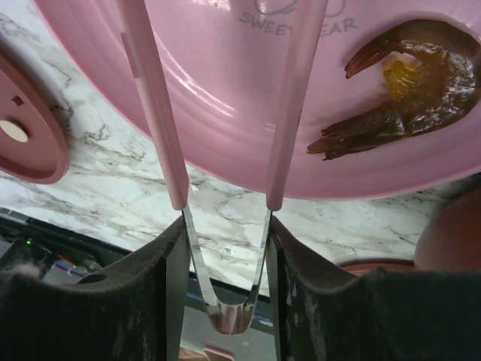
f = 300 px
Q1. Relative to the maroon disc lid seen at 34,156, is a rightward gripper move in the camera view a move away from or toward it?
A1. away from

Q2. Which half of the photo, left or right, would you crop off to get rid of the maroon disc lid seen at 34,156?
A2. left

